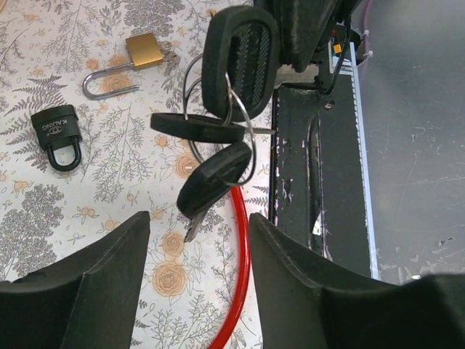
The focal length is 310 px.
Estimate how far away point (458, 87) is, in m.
0.497
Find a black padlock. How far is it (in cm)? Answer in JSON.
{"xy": [55, 120], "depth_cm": 40.7}
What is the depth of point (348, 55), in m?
0.513
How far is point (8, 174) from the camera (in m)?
0.404
